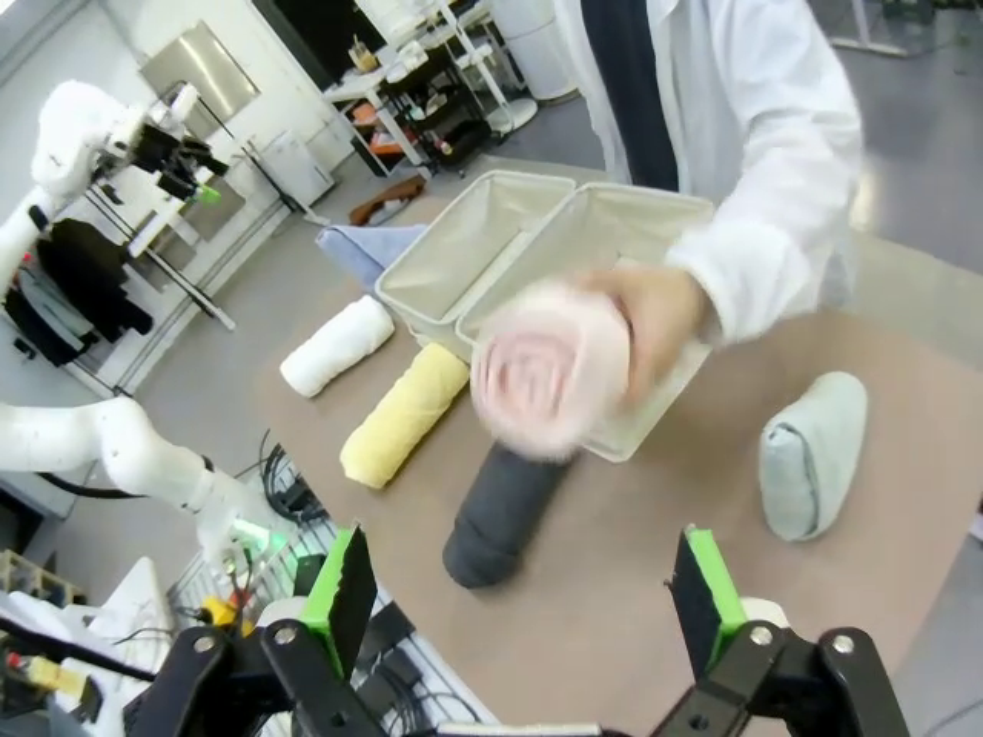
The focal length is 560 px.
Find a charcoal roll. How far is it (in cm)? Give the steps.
Location: (499, 515)
Edge pixels: (467, 495), (535, 531)
Apparent size = √((535 - 467)² + (531 - 495)²) = 77 px
True size ≈ 8.5 cm
Depth = focal length · true size / apparent size = 560 · 8.5 / 77 = 61.8 cm
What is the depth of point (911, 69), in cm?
191.1
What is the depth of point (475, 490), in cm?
60.2
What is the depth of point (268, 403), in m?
1.042
